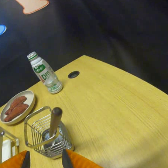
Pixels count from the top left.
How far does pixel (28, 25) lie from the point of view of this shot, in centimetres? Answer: Roughly 52.3 centimetres.
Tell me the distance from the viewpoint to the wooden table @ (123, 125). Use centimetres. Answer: Roughly 24.9 centimetres.
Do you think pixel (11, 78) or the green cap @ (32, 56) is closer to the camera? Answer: The green cap @ (32, 56).
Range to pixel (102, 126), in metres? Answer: Roughly 0.267 metres.
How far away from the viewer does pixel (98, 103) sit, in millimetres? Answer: Roughly 347 millimetres.
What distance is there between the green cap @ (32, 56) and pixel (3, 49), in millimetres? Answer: Roughly 273 millimetres.
